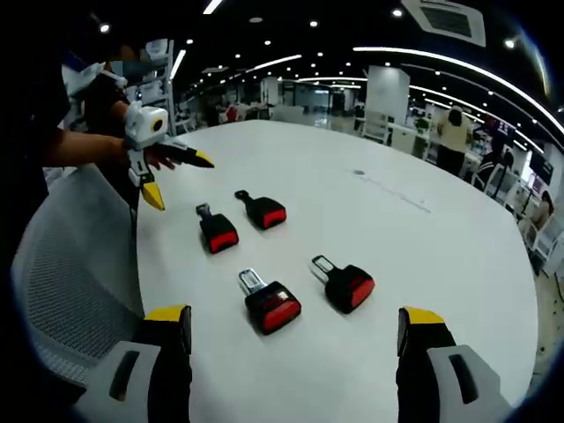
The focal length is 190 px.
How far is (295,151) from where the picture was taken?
0.727 metres

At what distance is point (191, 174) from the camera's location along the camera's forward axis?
1.802ft

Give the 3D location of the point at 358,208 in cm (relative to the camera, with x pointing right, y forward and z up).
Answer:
(15.0, 38.3, 2.3)

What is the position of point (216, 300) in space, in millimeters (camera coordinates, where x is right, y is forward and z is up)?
(-92, 210, -104)

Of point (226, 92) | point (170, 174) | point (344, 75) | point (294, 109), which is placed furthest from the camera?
point (226, 92)

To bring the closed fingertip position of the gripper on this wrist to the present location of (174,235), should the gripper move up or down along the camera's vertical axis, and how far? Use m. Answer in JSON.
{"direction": "up", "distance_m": 0.030}

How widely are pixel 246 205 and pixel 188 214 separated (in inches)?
5.42

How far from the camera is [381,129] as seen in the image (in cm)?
243.3

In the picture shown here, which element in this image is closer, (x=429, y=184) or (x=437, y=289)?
(x=437, y=289)

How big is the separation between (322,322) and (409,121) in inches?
215.90

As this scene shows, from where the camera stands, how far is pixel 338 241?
0.300 m

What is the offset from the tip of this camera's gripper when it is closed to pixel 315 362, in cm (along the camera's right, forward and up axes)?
(2.4, 2.6, -8.7)

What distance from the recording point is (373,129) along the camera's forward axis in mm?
2533

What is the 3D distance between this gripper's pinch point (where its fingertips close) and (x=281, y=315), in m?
0.069

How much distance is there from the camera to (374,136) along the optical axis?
8.347ft

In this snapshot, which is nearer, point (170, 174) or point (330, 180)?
point (330, 180)

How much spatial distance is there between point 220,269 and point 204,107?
635.7 centimetres

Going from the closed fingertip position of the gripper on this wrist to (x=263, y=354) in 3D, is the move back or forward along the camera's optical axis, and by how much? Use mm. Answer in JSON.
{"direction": "forward", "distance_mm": 33}

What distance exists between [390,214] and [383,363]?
0.306 meters

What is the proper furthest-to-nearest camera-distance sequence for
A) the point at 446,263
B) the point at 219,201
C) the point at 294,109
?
the point at 294,109, the point at 219,201, the point at 446,263

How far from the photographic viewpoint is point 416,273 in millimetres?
237

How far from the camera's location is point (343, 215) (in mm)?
360

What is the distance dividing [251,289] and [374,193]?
0.381 m

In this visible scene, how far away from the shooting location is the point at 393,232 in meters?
0.319

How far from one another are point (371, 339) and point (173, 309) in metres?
0.201

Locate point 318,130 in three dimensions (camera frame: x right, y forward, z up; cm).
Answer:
(20.6, 116.5, 60.2)
